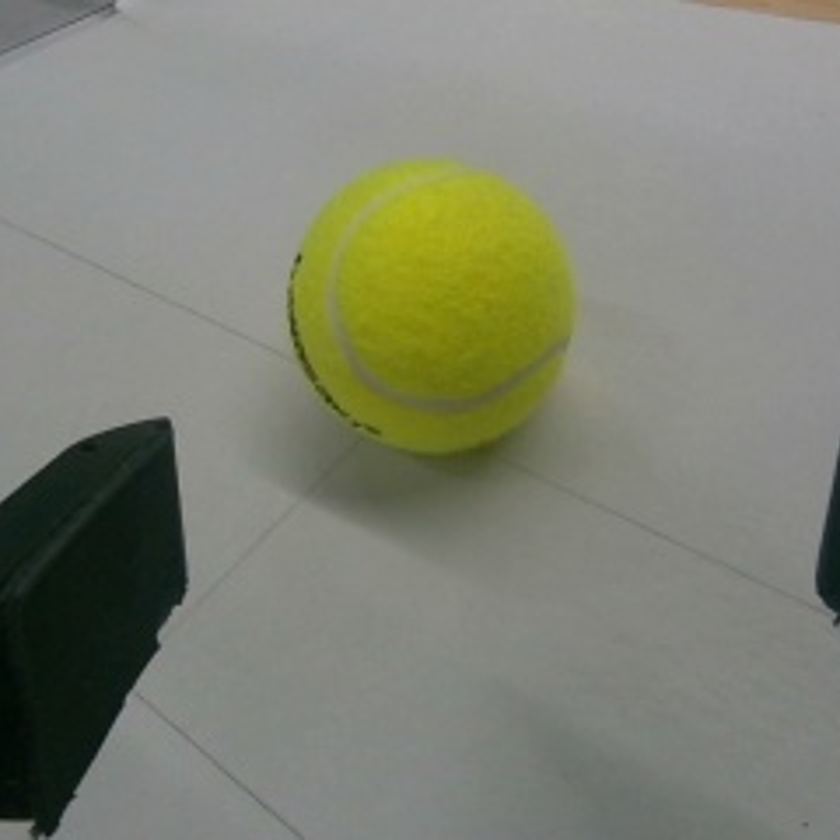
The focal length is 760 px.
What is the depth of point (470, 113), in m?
0.32
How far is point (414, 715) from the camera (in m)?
0.15
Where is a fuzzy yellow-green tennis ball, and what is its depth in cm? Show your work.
Location: (432, 288)
Opposite edges: (432, 162), (432, 453)
Apparent span = 453 - 162 = 291 px
Physical span ≈ 6.2 cm
Distance = focal length × physical span / apparent span = 760 × 6.2 / 291 = 16.2 cm
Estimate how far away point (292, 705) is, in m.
0.15
